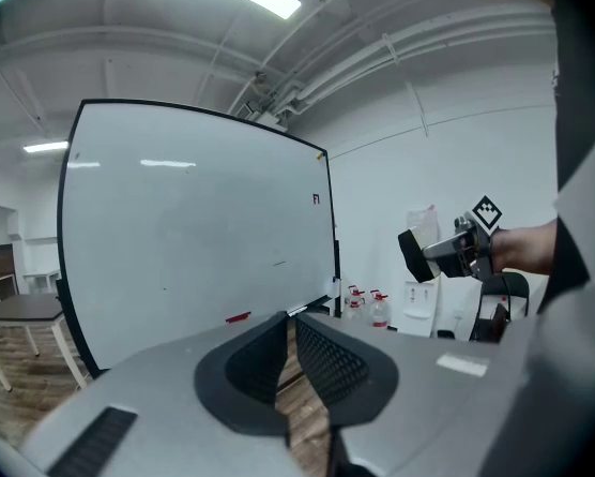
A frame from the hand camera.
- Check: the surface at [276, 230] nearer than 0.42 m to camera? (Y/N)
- N
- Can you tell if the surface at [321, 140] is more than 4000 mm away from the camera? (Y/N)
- N
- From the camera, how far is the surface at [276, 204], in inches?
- Roughly 27.6 in
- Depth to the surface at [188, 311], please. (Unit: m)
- Roughly 0.445 m
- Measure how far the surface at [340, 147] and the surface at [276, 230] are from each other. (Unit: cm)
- Roughly 180.2 cm
